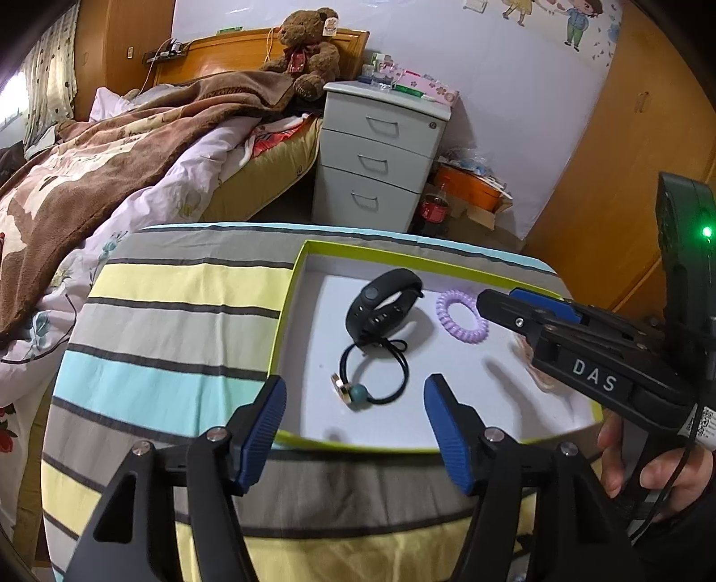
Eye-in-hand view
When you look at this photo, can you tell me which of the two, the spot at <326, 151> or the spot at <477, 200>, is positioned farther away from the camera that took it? the spot at <477, 200>
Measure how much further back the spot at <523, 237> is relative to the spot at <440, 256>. about 96.6 centimetres
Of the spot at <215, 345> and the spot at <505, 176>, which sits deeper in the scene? the spot at <505, 176>
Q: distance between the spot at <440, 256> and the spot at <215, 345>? about 23.7 centimetres
